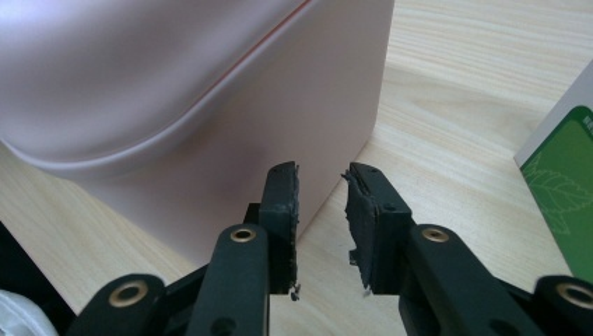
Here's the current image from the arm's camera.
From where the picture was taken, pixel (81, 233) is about 198 millimeters away.
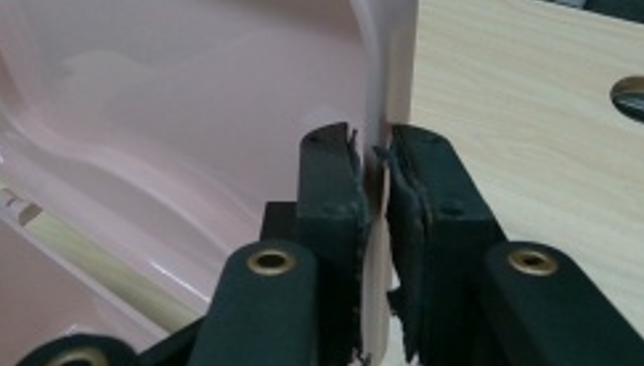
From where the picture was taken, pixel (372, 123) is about 99 millimeters away.
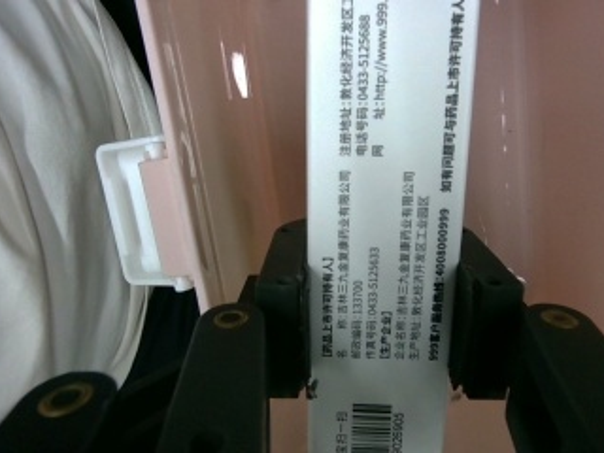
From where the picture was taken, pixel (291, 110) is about 226 millimeters away.
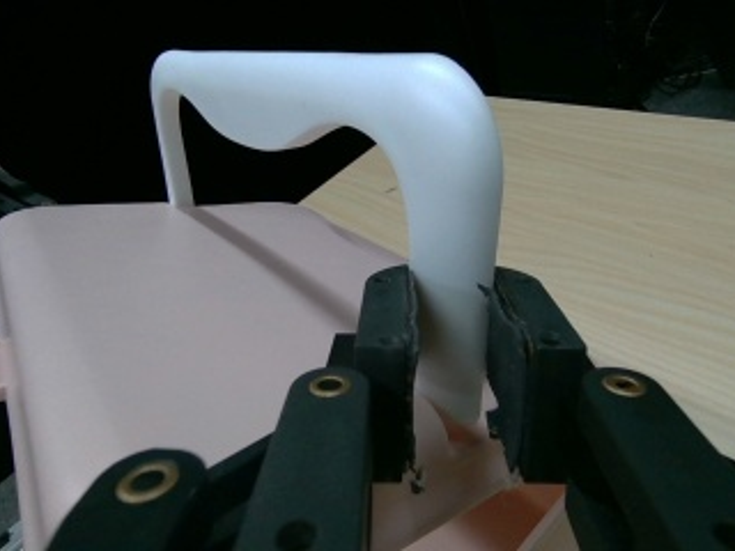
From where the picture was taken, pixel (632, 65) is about 1636 millimeters away.
